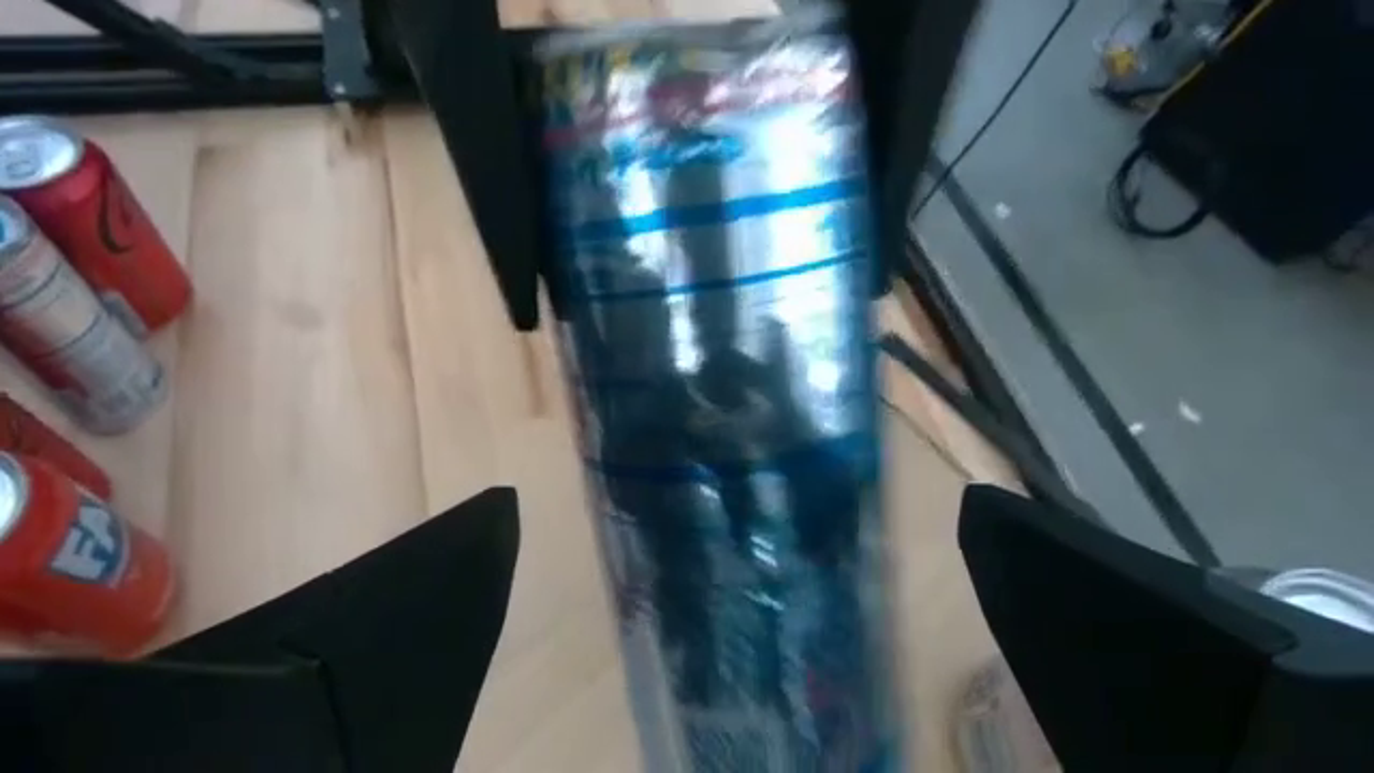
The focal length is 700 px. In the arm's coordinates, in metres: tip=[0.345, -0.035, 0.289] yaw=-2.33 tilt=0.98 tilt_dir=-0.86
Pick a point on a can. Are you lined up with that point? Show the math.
Can: pixel (720, 409)
Where the gripper would land if lowered straight down: (748, 509)
Error right in the image ≈ -0.008 m
Error up in the image ≈ 0.007 m
Image right, in the arm's axes = (cos(yaw), sin(yaw)) = (cos(-2.33), sin(-2.33)) = (-0.688, -0.725)
Image up, in the arm's axes = (-sin(yaw), cos(yaw)) = (0.725, -0.688)
Move = error right × image right + error up × image up = -0.008 × (-0.688, -0.725) + 0.007 × (0.725, -0.688) = (0.011, 0.001) m
Goal = tip + move = (0.345, -0.035) + (0.011, 0.001) = (0.356, -0.034) m
Length of the move = √(0.011² + 0.001²) = 0.011 m
Lined up (within 0.02 m)? 0.011 < 0.02, so yes
